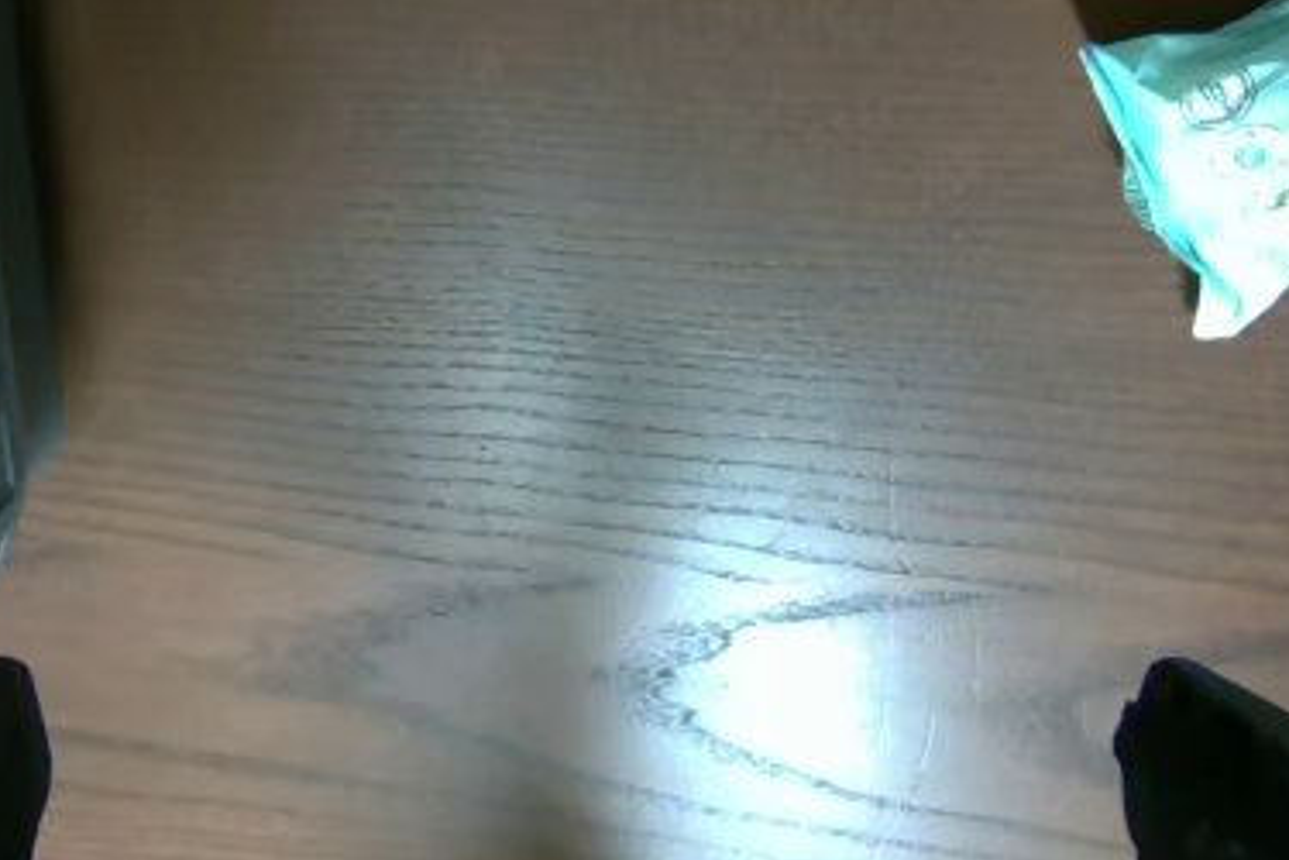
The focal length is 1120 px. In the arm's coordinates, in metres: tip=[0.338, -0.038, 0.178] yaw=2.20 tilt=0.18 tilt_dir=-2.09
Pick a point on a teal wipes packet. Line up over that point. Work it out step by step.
Teal wipes packet: pixel (1287, 118)
Where the gripper would land: (625, 247)
Offset right in the image ≈ 0.129 m
Offset up in the image ≈ 0.038 m
Image right, in the arm's axes = (cos(yaw), sin(yaw)) = (cos(2.20), sin(2.20)) = (-0.589, 0.808)
Image up, in the arm's axes = (-sin(yaw), cos(yaw)) = (-0.808, -0.589)
Move = offset right × image right + offset up × image up = 0.129 × (-0.589, 0.808) + 0.038 × (-0.808, -0.589) = (-0.107, 0.082) m
Goal = tip + move = (0.338, -0.038) + (-0.107, 0.082) = (0.231, 0.044) m
Length of the move = √((-0.107)² + 0.082²) = 0.135 m
Lined up already (within 0.02 m)? 0.135 ≥ 0.02, so no
